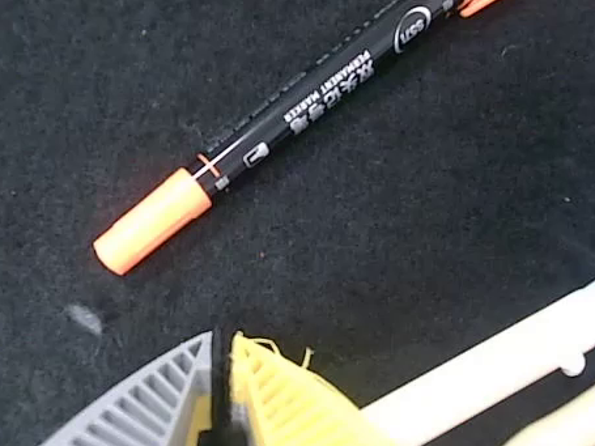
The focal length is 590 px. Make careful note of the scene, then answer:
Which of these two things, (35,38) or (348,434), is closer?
(348,434)

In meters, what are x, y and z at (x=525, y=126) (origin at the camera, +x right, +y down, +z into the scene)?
(0.056, -0.024, 0.152)

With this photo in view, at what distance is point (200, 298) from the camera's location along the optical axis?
13.7 cm

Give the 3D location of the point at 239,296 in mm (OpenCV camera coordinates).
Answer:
(-13, 17, 138)

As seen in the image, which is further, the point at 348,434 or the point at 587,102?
the point at 587,102

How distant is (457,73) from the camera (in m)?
0.15

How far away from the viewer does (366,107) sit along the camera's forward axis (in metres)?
0.15

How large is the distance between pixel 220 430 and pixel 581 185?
10.5 cm

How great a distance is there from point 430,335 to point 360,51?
0.07 m

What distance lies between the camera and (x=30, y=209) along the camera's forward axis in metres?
0.13

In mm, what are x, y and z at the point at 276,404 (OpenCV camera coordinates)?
(-4, 33, 108)

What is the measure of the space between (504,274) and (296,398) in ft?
0.22

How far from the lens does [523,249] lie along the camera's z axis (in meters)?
0.15

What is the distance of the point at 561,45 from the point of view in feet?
0.51

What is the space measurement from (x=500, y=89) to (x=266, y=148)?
62mm

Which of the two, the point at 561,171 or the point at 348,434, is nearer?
the point at 348,434

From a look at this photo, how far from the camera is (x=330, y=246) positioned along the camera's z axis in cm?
14.2

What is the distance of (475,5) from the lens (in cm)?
15.2

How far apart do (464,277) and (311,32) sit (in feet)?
0.23

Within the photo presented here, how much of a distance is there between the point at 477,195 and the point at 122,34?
3.69 inches

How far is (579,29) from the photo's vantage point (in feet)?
0.51
